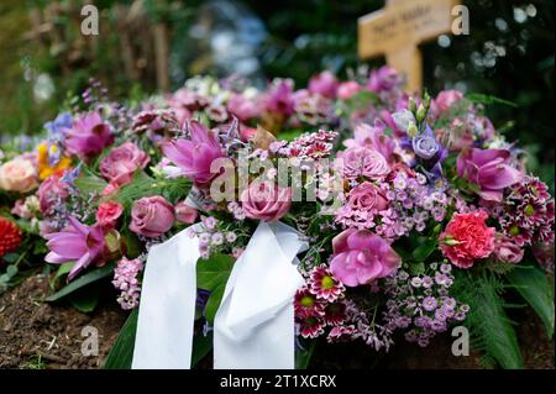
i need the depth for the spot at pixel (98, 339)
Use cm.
around 111.6 centimetres

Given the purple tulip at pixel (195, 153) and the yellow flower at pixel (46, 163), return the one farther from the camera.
the yellow flower

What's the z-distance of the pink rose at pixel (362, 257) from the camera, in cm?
around 102.6 centimetres

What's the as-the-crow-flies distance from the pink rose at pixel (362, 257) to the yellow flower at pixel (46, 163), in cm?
around 52.5 centimetres

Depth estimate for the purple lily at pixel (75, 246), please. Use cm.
around 111.1 centimetres

